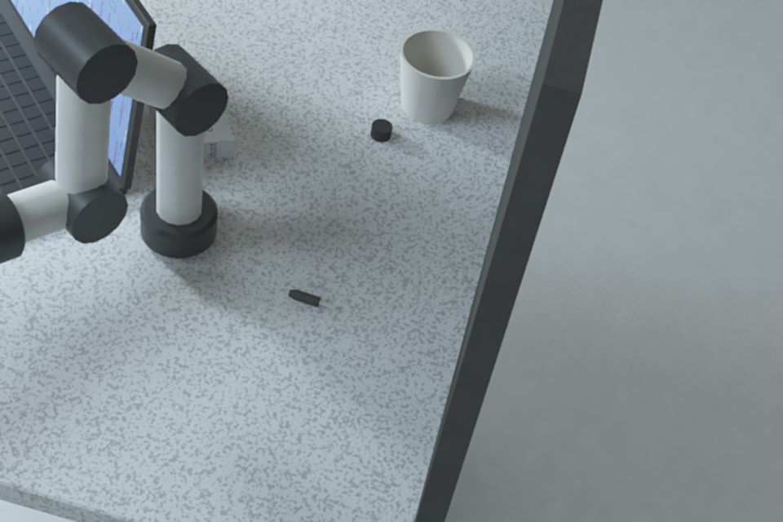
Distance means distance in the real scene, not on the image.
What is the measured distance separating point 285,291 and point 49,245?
23.0 centimetres

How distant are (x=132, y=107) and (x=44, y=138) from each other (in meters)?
0.144

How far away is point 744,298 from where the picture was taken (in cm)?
262.7

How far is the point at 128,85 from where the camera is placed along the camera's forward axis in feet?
3.506

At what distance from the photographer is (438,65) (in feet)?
4.828

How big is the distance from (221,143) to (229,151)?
1.6cm

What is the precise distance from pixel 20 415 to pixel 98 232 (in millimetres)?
170

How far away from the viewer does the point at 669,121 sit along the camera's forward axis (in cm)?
294.4

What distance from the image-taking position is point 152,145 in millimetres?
1381

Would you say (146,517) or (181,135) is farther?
(181,135)

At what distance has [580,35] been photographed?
0.684 m

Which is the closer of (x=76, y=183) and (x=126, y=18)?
(x=76, y=183)

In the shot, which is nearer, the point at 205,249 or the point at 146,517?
the point at 146,517

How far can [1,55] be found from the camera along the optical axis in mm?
1421

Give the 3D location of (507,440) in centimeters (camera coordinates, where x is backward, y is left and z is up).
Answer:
(-233.2, -20.3, -31.3)

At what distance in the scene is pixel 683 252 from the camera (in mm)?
2688

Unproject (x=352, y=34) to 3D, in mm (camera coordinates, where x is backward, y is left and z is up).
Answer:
(-1540, 45, 261)
